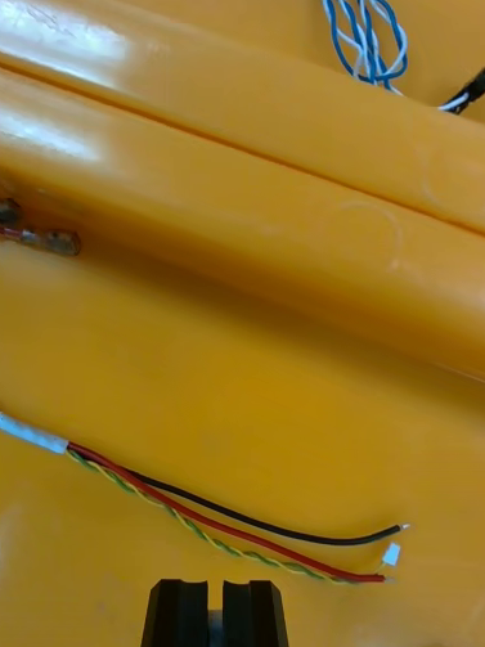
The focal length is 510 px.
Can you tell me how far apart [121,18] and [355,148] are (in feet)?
0.140

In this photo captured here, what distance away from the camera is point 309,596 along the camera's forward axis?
0.147 m

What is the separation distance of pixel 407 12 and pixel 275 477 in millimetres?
131

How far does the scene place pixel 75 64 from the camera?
0.082 meters

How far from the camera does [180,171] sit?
8.2 cm

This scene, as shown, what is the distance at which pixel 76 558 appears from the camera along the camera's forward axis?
15.1cm

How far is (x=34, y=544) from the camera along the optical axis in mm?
152

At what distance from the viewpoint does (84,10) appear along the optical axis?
82 mm

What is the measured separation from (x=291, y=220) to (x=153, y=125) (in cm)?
2.7

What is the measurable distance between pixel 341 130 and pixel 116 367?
96 millimetres

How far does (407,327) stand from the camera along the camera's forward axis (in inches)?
3.56

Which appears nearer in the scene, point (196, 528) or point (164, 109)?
point (164, 109)

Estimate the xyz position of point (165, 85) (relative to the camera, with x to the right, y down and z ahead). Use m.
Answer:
(-0.012, -0.038, 0.081)

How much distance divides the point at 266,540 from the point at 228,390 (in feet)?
0.151

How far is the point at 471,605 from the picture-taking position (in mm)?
144

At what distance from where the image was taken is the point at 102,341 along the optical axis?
148mm

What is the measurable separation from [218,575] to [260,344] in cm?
7.1

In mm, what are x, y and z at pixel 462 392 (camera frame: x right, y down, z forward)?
(61, 19, 143)

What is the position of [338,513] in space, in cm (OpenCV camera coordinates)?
(2.8, 5.5, 14.6)

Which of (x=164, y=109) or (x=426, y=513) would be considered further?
(x=426, y=513)

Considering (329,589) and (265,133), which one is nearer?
(265,133)
